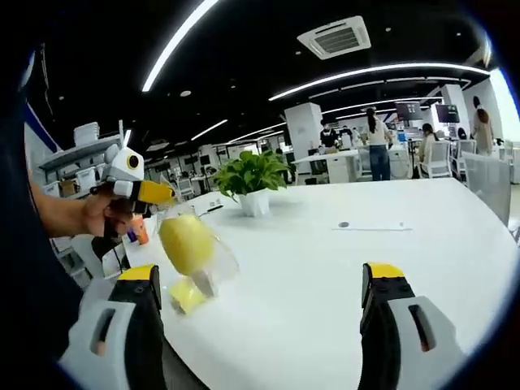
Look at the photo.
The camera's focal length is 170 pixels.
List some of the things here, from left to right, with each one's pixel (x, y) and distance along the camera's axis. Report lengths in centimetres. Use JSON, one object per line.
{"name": "orange bottle", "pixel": [137, 224], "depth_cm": 73.5}
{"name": "yellow sticky note", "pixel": [186, 296], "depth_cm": 30.8}
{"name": "green potted plant", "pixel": [249, 177], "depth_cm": 74.0}
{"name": "white chair", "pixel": [363, 150], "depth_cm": 260.0}

